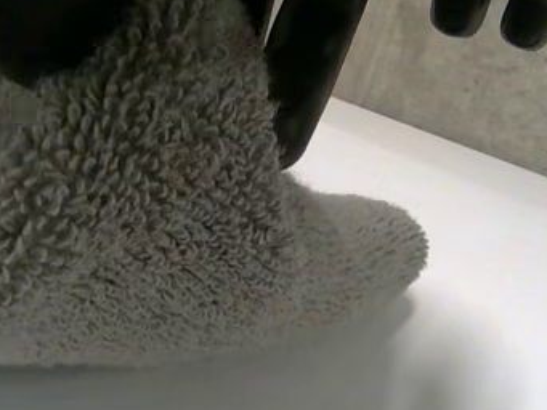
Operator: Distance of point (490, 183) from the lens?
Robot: Approximately 0.556 meters.
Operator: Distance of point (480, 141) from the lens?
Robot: Approximately 0.668 meters.
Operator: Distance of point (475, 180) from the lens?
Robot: Approximately 0.548 meters.
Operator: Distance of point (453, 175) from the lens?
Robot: Approximately 0.542 meters.
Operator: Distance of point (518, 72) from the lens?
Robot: Approximately 0.638 meters.
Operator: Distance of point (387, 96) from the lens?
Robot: Approximately 0.709 meters.
